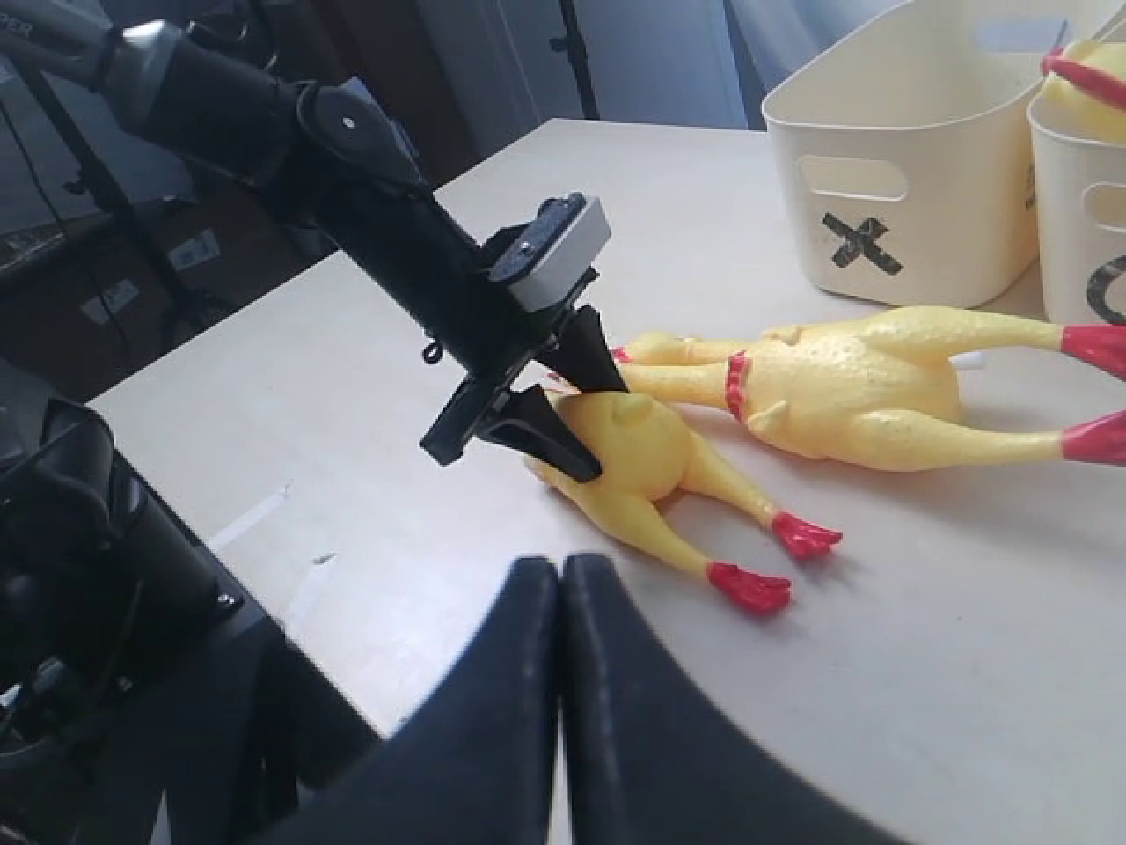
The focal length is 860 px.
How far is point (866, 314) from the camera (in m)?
0.64
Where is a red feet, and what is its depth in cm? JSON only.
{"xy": [760, 594], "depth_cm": 45.8}
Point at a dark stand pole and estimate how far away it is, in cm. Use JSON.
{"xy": [572, 44], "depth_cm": 127.0}
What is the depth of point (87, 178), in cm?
171.8
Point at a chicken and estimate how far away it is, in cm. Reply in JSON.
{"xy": [857, 391], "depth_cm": 47.5}
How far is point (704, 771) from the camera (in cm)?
6.8
